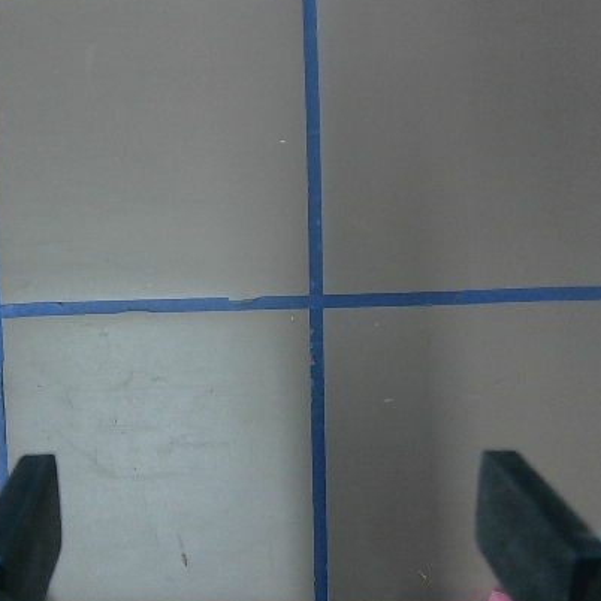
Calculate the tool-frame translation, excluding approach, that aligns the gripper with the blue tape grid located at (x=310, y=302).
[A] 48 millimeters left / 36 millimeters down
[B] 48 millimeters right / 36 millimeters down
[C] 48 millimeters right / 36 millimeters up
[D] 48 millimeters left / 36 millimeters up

[B]

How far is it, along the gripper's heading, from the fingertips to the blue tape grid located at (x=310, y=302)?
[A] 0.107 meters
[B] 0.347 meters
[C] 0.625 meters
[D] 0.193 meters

[B]

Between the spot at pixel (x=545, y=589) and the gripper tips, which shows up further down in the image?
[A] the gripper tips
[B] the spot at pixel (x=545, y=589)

[B]

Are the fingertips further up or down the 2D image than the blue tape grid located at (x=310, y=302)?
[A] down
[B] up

[A]

